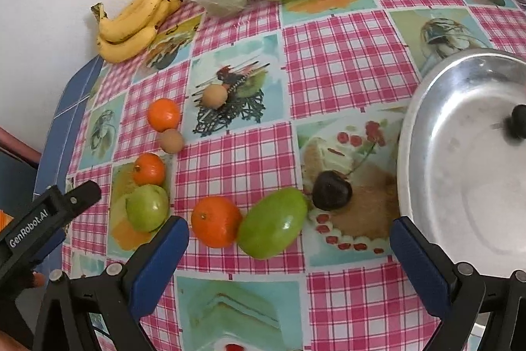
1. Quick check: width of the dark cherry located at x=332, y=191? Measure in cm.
2.8 centimetres
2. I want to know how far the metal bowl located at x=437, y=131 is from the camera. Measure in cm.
16.3 centimetres
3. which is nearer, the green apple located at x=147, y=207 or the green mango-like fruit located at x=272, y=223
the green mango-like fruit
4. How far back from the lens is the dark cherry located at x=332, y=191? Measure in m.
0.157 metres
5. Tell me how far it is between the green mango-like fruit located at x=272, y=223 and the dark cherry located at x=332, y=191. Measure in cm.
4.5 centimetres
